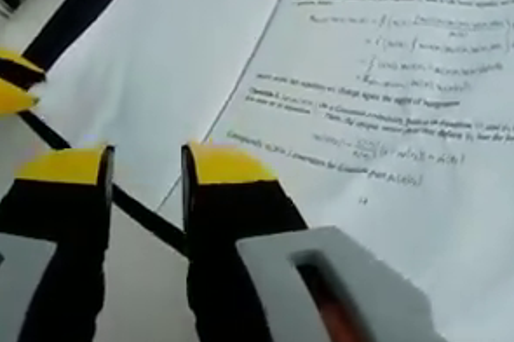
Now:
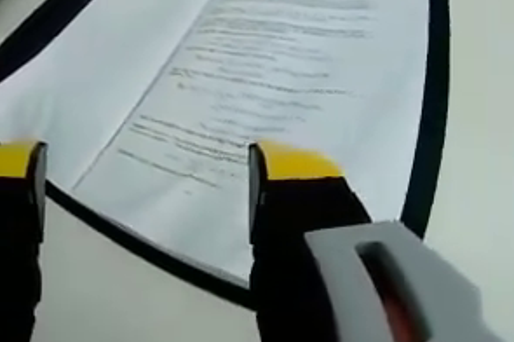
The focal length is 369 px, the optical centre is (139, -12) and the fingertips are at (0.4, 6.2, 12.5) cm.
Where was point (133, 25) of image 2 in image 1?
out of view
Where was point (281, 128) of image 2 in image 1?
[495, 64]
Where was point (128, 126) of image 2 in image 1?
[241, 94]
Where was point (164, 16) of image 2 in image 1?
out of view
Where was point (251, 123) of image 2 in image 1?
[443, 63]
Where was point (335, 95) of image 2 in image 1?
out of view
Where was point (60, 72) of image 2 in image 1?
[132, 31]
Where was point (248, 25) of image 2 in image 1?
out of view
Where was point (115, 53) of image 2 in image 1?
out of view
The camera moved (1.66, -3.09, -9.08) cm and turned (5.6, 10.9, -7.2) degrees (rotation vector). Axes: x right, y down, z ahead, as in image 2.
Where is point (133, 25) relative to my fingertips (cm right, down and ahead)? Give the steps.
Same point in image 1: out of view, so can't triangulate
Estimated depth ~ 35.6 cm
Right of the camera = (x - centre x) * depth / focal length = (133 - 139) * 35.6 / 369 = -0.6 cm
Down from the camera = (y - centre y) * depth / focal length = (25 - (-12)) * 35.6 / 369 = 3.6 cm
Offset = (right, down, depth) - fingertips = (-0.6, 3.6, 35.6) - (0.4, 6.2, 12.5) = (-1.0, -2.6, 23.1) cm
If I closed now, would that point be between the fingertips? no
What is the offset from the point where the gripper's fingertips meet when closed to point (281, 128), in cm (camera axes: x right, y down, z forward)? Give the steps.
Same point in image 1: (495, 64)
Lens distortion: too large to triangulate
Estimated depth ~ 18.5 cm
Right of the camera ~ 7.9 cm
Down from the camera ~ 7.8 cm
Offset = (right, down, depth) - fingertips = (7.9, 7.8, 18.5) - (0.4, 6.2, 12.5) = (7.5, 1.6, 6.0) cm
If I closed now, would that point be between the fingertips? no
